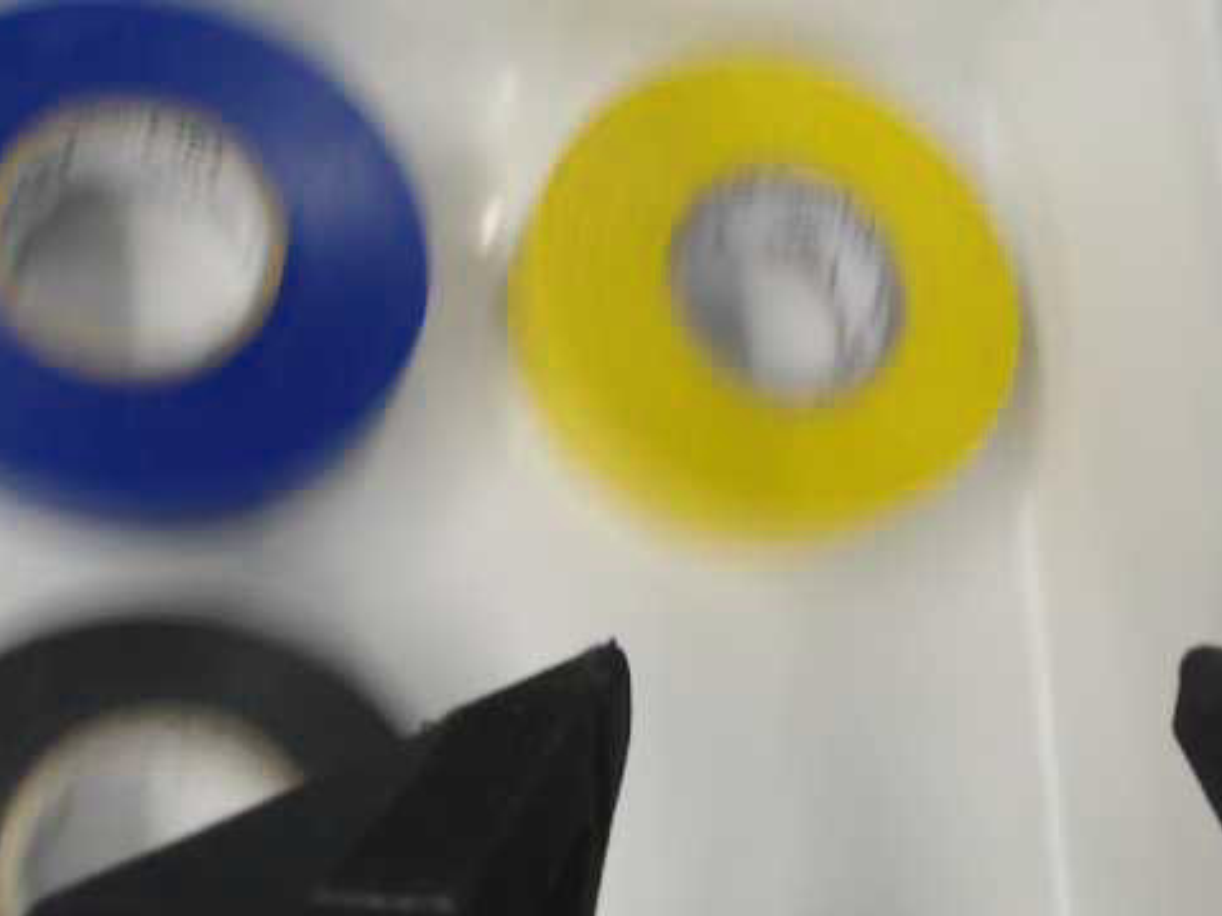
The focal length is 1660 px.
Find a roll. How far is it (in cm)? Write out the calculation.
Pixel: (736, 177)
Edges: (573, 146), (955, 465)
Span in pixels = sqrt((955 - 573)^2 + (465 - 146)^2) = 498 px
Physical span: about 7.0 cm
Depth = focal length * physical span / span in pixels = 1660 * 7.0 / 498 = 23.3 cm
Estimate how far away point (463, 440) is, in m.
0.240
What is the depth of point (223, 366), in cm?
20.7
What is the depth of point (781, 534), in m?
0.236
